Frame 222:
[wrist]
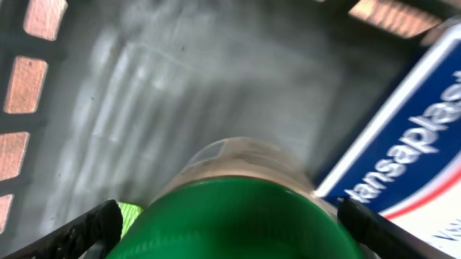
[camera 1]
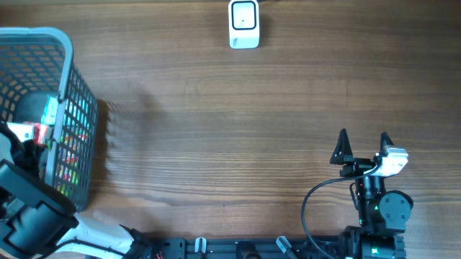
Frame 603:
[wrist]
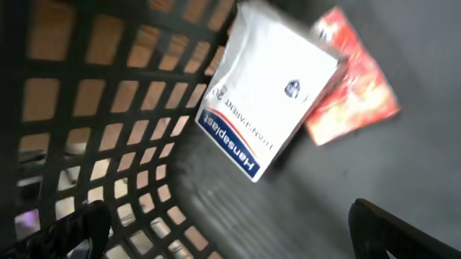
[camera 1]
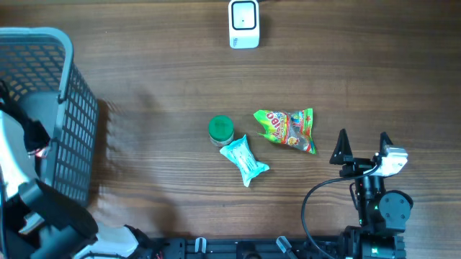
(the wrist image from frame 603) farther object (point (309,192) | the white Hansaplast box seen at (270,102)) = Point (309,192)
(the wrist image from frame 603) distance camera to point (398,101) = 15.5 cm
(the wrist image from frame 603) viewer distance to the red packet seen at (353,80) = 15.8 cm
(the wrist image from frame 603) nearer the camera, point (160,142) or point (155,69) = Point (155,69)
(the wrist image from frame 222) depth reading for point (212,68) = 11.8 cm
